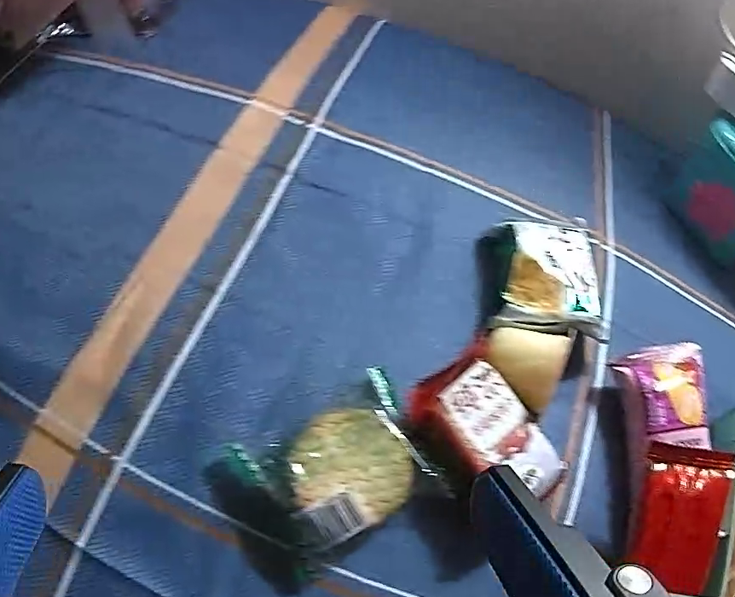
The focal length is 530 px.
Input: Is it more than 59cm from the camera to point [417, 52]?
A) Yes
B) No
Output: B
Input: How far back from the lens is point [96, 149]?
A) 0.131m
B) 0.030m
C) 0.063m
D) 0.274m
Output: D
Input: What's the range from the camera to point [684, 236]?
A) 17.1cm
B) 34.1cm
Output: B
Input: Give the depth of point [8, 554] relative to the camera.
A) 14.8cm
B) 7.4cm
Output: B
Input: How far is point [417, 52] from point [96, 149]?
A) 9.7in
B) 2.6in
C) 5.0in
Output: A
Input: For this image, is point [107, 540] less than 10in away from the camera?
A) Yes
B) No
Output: A
